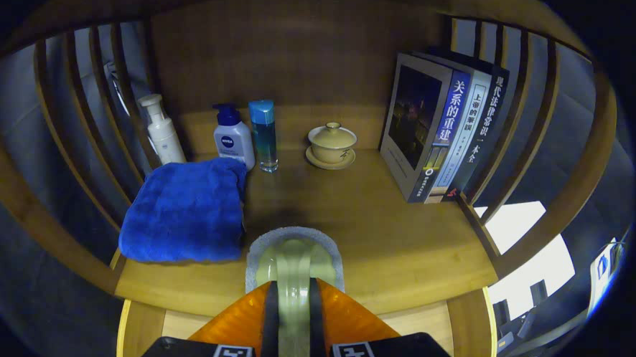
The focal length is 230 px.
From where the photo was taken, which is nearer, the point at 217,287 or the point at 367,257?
the point at 217,287

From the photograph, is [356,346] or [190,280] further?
[190,280]

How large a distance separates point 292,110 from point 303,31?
0.566 ft

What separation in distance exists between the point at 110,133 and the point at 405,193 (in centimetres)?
47.5

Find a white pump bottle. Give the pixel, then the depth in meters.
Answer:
(164,132), 0.328 meters

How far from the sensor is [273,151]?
0.38 meters

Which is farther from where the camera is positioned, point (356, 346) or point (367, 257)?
point (367, 257)

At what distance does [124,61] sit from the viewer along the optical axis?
227 mm

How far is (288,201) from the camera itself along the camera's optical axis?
1.116 ft

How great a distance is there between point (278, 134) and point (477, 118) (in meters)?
0.35

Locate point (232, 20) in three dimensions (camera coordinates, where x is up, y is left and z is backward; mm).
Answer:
(305, 129, -272)

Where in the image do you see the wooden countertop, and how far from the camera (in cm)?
(387, 239), 28.7 cm

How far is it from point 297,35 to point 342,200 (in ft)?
1.04

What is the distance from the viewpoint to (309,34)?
0.31m

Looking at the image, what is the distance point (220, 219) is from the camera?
24.2 centimetres

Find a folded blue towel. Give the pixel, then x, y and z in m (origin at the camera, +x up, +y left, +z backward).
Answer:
(185, 212), at (-0.046, 0.156, -0.239)

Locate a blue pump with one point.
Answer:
(233,137)

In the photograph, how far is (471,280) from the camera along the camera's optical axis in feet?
0.73

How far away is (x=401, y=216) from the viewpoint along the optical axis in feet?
1.05

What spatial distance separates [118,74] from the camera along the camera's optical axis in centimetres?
22.1

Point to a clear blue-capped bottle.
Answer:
(263,135)

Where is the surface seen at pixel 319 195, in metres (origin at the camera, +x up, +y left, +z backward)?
(-0.029, -0.003, -0.353)

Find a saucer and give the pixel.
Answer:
(332,166)
